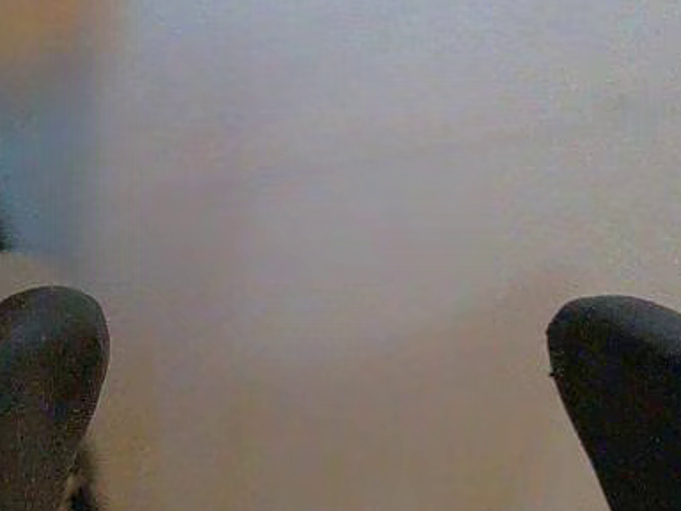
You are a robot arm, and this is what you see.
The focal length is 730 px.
**Question:** depth from camera for the spot at [472, 212]
(A) 12 in (B) 19 in
**Answer:** B

**Question:** Give me the depth of the spot at [160, 66].
(A) 15 in (B) 8 in
**Answer:** A

**Question:** I want to know how far the spot at [410, 281] is from the camera.
(A) 20 in (B) 34 in (C) 57 in (D) 95 in
**Answer:** A

